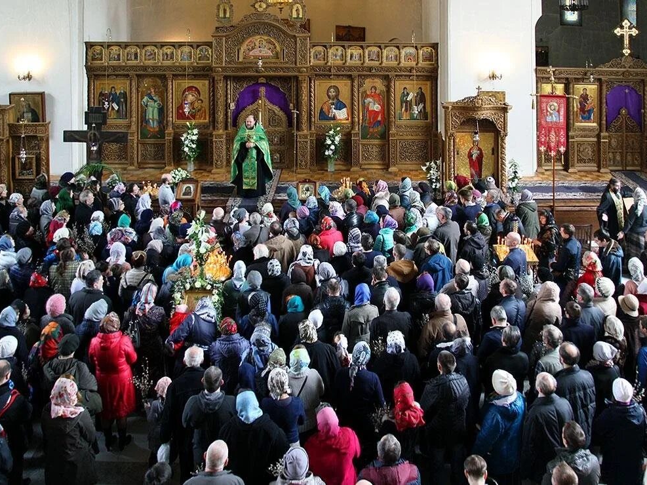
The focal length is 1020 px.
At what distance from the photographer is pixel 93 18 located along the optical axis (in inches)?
1013

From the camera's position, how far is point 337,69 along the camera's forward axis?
25029 millimetres

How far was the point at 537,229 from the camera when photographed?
52.1 feet

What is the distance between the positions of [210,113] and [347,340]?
15.8 meters

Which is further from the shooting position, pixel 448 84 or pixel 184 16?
pixel 184 16

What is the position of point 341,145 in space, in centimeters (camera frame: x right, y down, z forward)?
(45, -239, 2526)

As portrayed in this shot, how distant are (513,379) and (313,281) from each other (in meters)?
4.10

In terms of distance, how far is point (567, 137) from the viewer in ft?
82.0

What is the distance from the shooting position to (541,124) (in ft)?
81.3

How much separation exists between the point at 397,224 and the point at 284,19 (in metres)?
12.0

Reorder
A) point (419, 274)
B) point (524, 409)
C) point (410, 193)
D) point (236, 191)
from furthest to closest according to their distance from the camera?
point (236, 191) → point (410, 193) → point (419, 274) → point (524, 409)

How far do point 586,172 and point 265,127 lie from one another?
26.2 ft

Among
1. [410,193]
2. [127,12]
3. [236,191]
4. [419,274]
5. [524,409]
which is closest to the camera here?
[524,409]

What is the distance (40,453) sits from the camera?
10.4m

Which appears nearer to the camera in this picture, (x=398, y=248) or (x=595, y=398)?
(x=595, y=398)

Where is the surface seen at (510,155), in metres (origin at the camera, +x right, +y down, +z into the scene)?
(4.50, -2.09, 24.44)

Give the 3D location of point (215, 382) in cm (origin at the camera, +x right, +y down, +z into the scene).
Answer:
(-91, 119, 869)

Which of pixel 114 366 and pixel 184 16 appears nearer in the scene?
pixel 114 366

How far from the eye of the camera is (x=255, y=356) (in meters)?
9.64

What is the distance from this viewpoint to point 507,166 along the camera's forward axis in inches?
938

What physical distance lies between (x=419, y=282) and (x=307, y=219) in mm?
4512

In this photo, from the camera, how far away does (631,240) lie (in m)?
15.6

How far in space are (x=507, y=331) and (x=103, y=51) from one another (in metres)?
18.2
